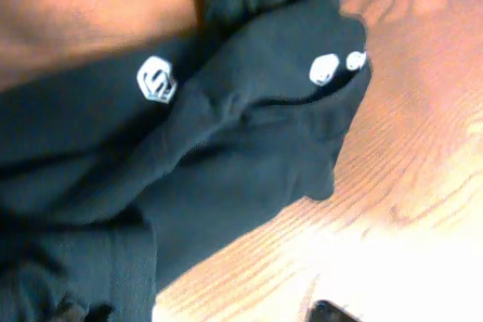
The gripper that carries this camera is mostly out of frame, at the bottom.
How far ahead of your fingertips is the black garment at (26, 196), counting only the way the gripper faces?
Around 0.060 m to go.
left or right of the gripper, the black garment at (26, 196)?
It's left for the black garment at (26, 196).
